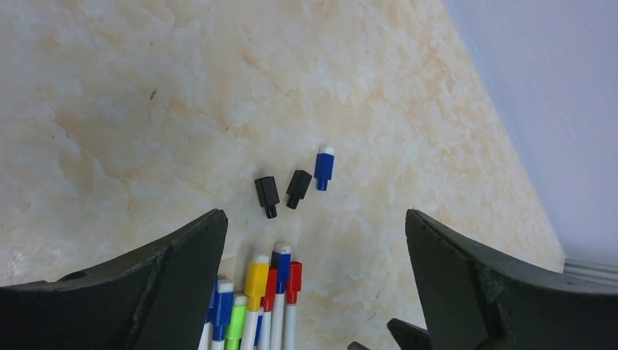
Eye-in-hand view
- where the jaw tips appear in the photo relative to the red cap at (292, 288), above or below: Above.
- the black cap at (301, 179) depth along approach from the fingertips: 9 cm.
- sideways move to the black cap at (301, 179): 1 cm left.
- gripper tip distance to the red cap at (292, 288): 14 cm.
